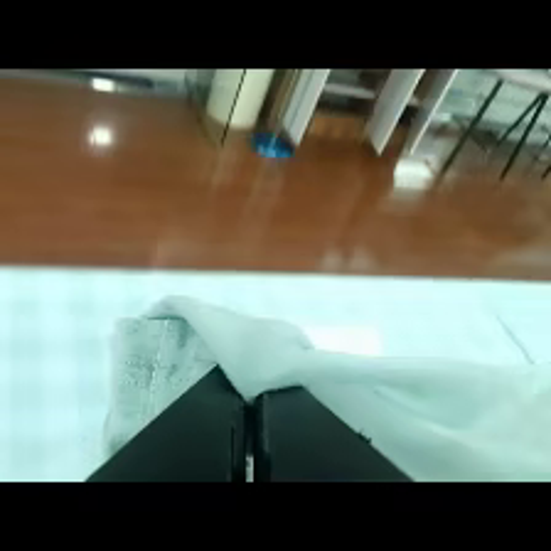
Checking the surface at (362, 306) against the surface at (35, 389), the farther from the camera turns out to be the surface at (362, 306).
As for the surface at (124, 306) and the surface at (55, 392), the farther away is the surface at (124, 306).
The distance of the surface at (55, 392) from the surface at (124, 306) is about 17.2 cm.
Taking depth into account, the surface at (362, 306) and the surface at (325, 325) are 9.9 cm apart.
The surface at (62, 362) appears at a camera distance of 73.7 cm.
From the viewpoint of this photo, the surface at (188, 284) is 91.1 cm away.
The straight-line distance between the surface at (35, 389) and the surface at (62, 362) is 5.1 cm.
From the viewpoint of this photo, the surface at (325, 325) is 93.8 cm away.
